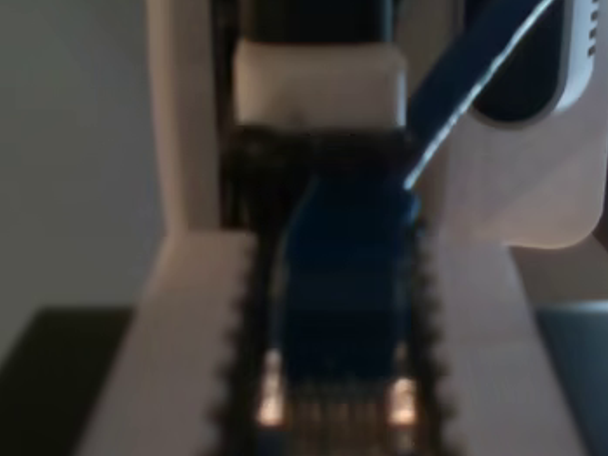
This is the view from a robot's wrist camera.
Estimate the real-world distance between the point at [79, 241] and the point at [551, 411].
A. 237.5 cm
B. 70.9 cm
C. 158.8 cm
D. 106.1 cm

C.

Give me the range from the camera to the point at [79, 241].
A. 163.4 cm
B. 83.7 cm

A.

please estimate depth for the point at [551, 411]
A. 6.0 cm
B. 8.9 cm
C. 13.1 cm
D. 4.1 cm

B.

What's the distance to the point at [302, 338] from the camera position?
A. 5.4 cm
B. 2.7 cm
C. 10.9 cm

C.

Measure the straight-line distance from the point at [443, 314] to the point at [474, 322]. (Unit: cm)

0.6 cm

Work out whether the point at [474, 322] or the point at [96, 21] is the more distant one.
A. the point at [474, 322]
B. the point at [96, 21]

B.

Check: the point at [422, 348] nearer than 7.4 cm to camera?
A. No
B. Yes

A.

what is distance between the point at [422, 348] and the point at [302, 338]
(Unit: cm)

1.4 cm

